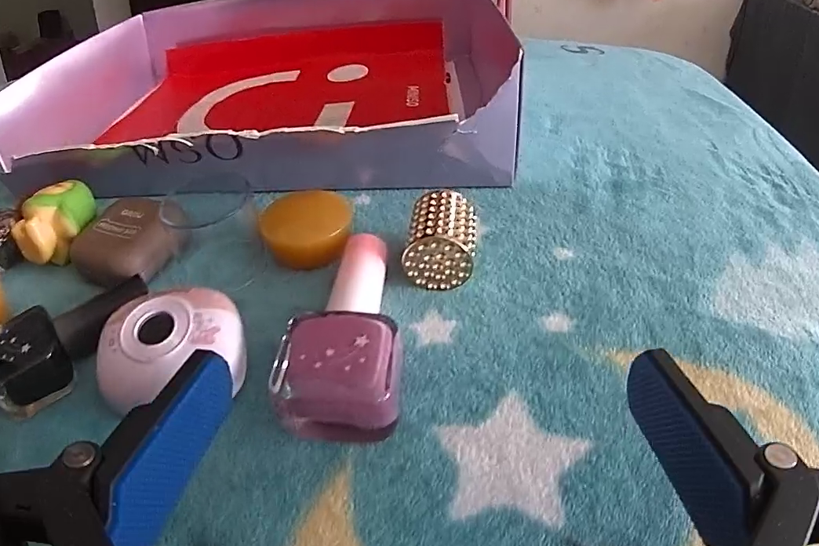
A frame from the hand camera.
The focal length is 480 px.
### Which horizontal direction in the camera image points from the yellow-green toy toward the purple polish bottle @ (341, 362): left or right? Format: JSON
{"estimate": "right"}

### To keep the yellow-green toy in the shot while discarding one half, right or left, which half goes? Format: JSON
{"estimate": "right"}

